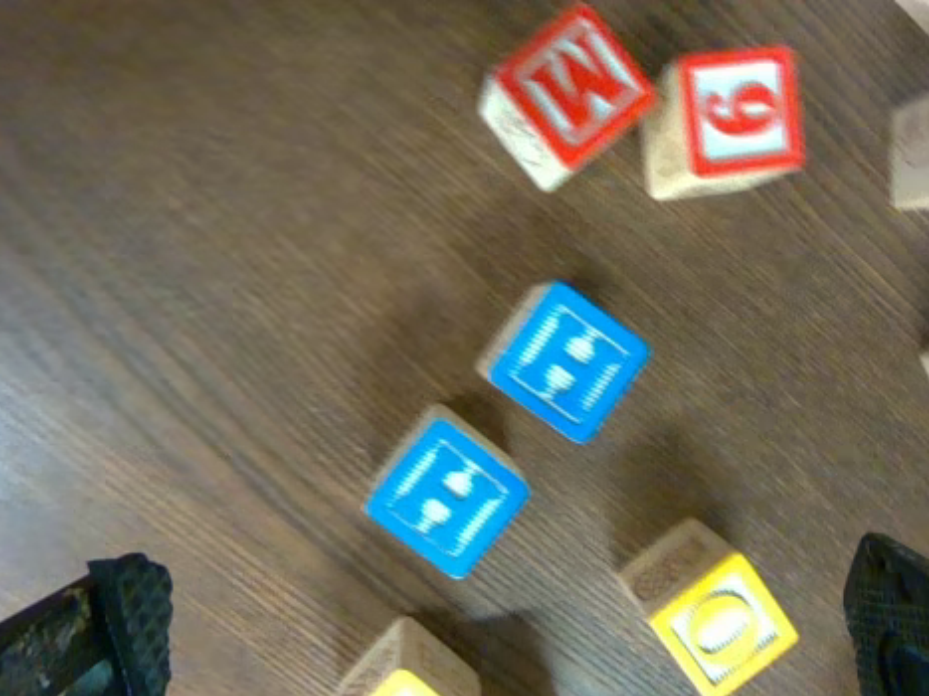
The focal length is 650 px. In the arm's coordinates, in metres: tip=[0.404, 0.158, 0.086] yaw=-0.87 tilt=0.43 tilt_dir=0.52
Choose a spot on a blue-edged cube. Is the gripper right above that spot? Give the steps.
Blue-edged cube: at (450, 496)
Where the gripper would land: (461, 487)
Offset right in the image ≈ -0.003 m
Offset up in the image ≈ -0.002 m
Image right, in the arm's axes = (cos(yaw), sin(yaw)) = (cos(-0.87), sin(-0.87)) = (0.645, -0.764)
Image up, in the arm's axes = (-sin(yaw), cos(yaw)) = (0.764, 0.645)
Move = offset right * image right + offset up * image up = -0.003 * (0.645, -0.764) + (-0.002) * (0.764, 0.645) = (-0.003, 0.001) m
New position = tip + move = (0.404, 0.158) + (-0.003, 0.001) = (0.401, 0.159) m
Distance to move = sqrt((-0.003)^2 + 0.001^2) = 0.003 m
Lined up (within 0.02 m)? 0.003 < 0.02, so yes
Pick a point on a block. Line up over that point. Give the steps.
Block: at (563, 358)
Where the gripper would land: (461, 487)
Offset right in the image ≈ 0.024 m
Offset up in the image ≈ 0.032 m
Image right, in the arm's axes = (cos(yaw), sin(yaw)) = (cos(-0.87), sin(-0.87)) = (0.645, -0.764)
Image up, in the arm's axes = (-sin(yaw), cos(yaw)) = (0.764, 0.645)
Move = offset right * image right + offset up * image up = 0.024 * (0.645, -0.764) + 0.032 * (0.764, 0.645) = (0.040, 0.002) m
New position = tip + move = (0.404, 0.158) + (0.040, 0.002) = (0.444, 0.160) m
Distance to move = sqrt(0.040^2 + 0.002^2) = 0.040 m
Lined up before moving (within 0.02 m)? 0.040 >= 0.02, so no
